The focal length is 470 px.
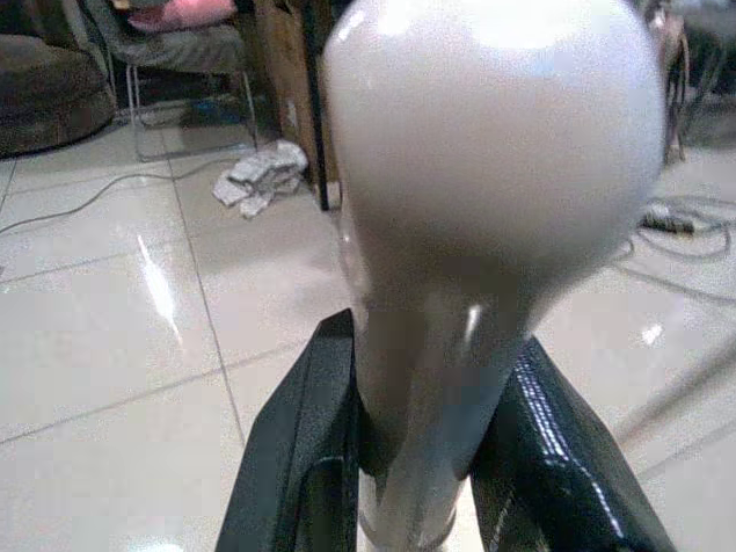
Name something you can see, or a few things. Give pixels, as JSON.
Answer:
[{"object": "broom handle", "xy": [434, 345]}]

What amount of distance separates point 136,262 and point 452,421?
125.7 centimetres

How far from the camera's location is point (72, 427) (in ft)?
2.744

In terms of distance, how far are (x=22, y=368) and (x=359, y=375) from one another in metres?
1.107

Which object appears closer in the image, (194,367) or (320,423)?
(320,423)

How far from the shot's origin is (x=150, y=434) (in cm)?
82.4

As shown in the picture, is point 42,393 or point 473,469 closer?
point 473,469

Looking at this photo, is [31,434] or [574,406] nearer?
[574,406]

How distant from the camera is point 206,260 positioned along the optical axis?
3.855 ft

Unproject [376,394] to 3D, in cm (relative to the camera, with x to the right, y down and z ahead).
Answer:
(0.1, 1.6, 6.4)

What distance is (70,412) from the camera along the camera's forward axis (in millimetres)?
857

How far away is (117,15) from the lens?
4.630 ft

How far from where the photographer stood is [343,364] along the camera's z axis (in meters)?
0.068

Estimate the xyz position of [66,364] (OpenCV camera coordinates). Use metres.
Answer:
(-0.594, 0.175, 0.933)

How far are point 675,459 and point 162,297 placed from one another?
1053mm

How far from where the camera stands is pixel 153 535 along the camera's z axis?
0.706m

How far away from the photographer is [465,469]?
2.84 inches
